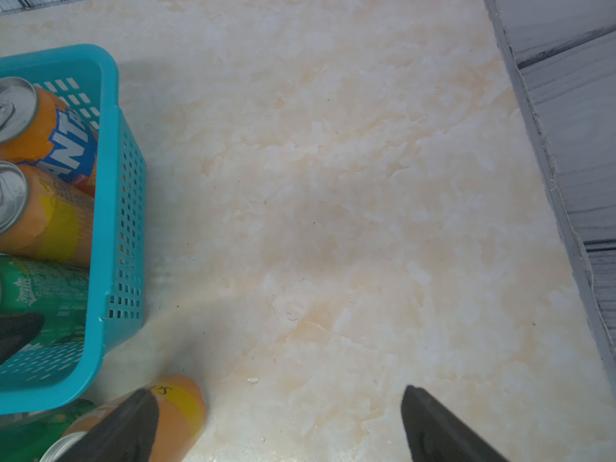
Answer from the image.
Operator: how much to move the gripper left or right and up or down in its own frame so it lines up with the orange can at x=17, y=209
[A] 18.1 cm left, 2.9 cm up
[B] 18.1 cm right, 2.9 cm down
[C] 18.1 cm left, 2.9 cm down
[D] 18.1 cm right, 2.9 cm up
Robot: A
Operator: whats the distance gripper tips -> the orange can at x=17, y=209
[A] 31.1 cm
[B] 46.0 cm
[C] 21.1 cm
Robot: C
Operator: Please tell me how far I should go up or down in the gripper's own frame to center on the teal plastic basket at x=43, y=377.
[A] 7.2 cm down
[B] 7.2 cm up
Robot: A
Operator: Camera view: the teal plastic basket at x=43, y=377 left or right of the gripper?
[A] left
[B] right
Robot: A
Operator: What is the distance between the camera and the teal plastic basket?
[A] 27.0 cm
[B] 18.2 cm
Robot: B
